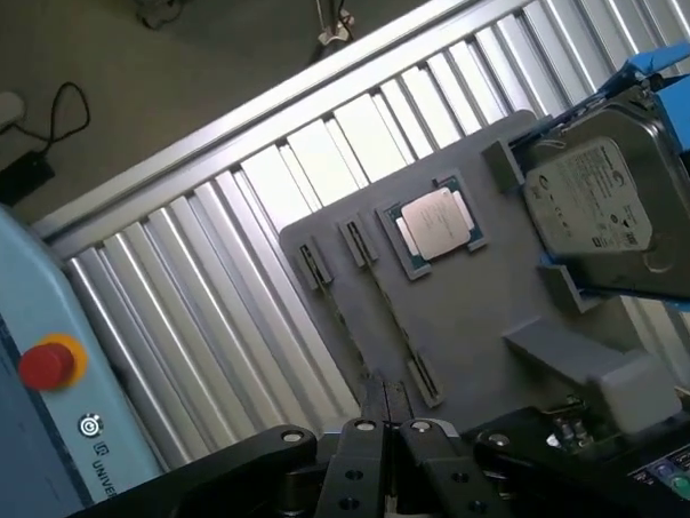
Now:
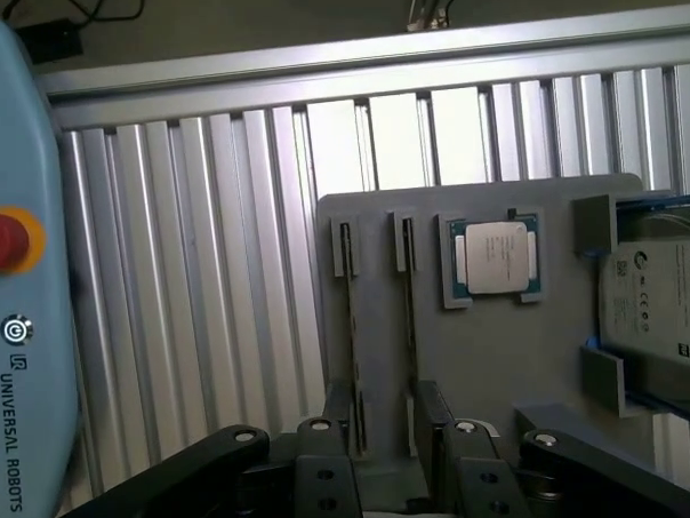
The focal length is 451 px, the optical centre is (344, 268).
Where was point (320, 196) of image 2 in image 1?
[279, 230]
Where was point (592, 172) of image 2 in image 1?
[490, 120]
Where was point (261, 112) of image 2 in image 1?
[207, 184]
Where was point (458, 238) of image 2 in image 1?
[398, 220]
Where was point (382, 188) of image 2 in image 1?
[324, 204]
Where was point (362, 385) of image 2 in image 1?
[372, 367]
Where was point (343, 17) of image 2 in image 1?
[263, 47]
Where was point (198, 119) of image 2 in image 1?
[162, 209]
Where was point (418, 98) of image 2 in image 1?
[326, 121]
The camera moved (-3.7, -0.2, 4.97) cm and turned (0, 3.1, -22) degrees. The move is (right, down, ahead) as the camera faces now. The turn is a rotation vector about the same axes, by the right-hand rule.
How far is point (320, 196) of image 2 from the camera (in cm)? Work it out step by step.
Match in image 1: (279, 230)
Lens distortion: small
Corrected for the turn = (279, 230) rotated by (0, -3.1, 22) degrees = (274, 203)
Parallax in x = 274 - 320 = -46 px
Pixels from centre = 274 - 344 = -70 px
Depth = (focal length · move right - pixels from centre · move ahead) / parallax = (451 · (-3.7) - (-70) · 4.97) / (-46) = (-1668.7 - (-347.9)) / (-46) = -1320.8 / (-46) = 28.7 cm
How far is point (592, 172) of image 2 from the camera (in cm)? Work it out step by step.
Match in image 1: (490, 120)
Lens distortion: small
Corrected for the turn = (490, 120) rotated by (0, -3.1, 22) degrees = (508, 182)
Parallax in x = 508 - 592 = -84 px
Pixels from centre = 508 - 344 = 164 px
Depth = (focal length · move right - pixels from centre · move ahead) / parallax = (451 · (-3.7) - 164 · 4.97) / (-84) = (-1668.7 - 815.08) / (-84) = -2483.78 / (-84) = 29.6 cm
